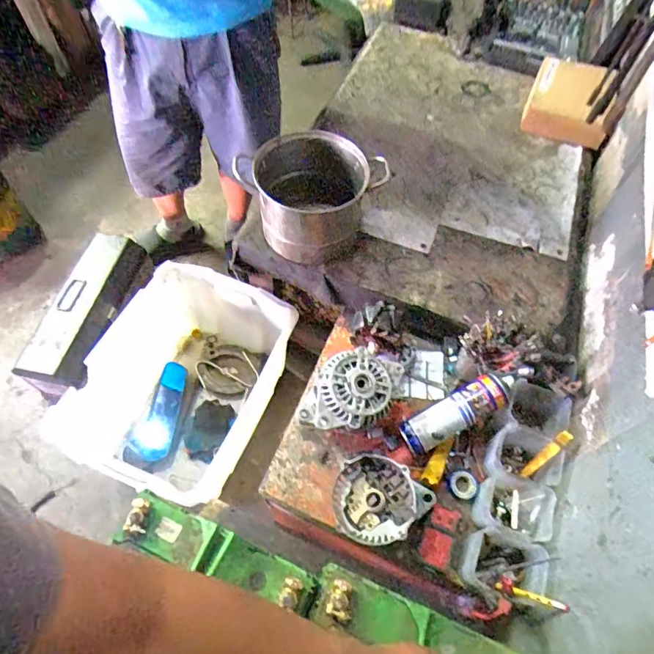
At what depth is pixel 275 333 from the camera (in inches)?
54.63

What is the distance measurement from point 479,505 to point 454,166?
873 mm

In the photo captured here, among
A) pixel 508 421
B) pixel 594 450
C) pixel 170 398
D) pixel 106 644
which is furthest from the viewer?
pixel 170 398

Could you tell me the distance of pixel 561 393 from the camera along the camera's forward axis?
0.823 metres

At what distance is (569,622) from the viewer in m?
0.608

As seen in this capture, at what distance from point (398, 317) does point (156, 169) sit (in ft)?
2.951

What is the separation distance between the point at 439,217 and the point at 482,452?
0.558 meters

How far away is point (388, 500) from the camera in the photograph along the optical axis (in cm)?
78.2

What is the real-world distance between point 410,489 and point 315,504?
177 millimetres

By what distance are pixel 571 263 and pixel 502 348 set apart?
1.069 feet

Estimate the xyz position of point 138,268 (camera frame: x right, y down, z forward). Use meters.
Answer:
(-0.604, -0.187, 1.449)

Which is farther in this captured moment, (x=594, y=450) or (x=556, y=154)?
(x=556, y=154)

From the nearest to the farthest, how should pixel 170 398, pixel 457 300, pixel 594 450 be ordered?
pixel 594 450 < pixel 457 300 < pixel 170 398

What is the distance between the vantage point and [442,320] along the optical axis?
959 millimetres

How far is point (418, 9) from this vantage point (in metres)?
1.585

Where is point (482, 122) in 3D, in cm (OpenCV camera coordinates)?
(46.0, -60.8, 133.8)

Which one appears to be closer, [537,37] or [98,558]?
[98,558]

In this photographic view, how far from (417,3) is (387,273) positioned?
1.196 meters

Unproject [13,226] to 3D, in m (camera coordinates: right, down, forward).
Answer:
(-1.055, -0.337, 1.518)

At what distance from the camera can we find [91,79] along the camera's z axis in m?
1.239

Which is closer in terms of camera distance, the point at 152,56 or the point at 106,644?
the point at 106,644

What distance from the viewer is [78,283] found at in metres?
1.385

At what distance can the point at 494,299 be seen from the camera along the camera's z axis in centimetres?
96.9
